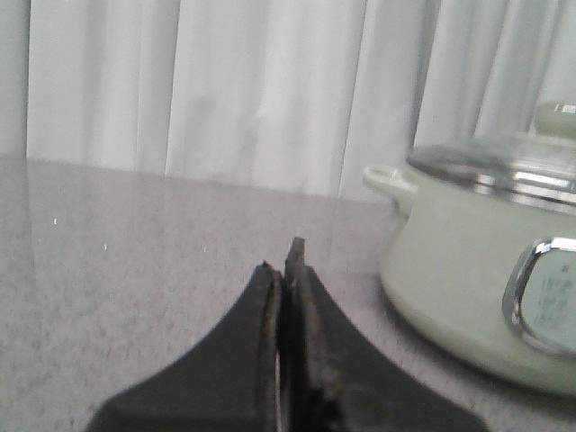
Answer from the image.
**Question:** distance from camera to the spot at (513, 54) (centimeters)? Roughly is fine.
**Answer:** 72 centimeters, roughly.

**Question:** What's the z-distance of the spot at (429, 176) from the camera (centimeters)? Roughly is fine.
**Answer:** Roughly 34 centimeters.

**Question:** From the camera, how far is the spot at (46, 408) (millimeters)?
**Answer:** Approximately 249 millimeters.

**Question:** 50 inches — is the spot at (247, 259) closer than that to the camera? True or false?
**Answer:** True.

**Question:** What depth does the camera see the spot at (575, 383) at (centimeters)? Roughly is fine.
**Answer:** It's roughly 29 centimeters from the lens.

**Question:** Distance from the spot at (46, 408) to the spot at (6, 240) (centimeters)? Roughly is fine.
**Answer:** 27 centimeters or so.

